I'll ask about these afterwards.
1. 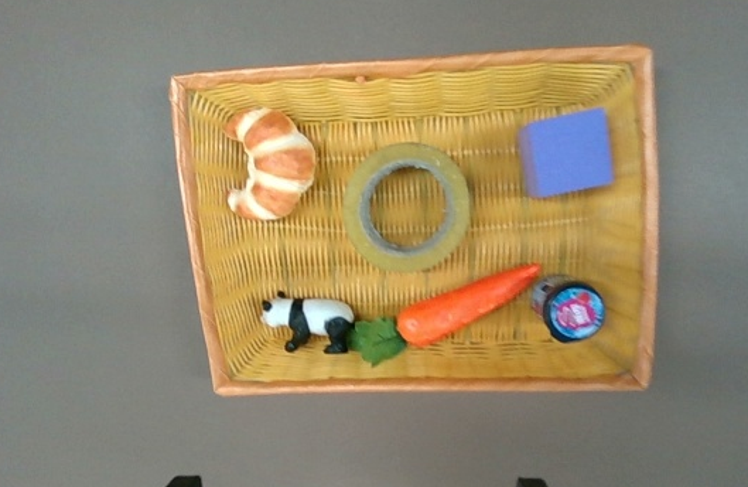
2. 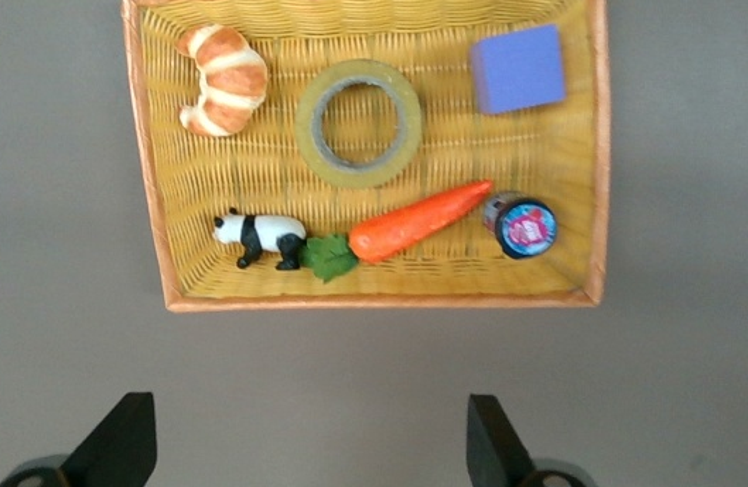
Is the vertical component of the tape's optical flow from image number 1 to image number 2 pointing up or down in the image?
up
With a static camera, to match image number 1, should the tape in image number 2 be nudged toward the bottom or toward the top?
toward the bottom
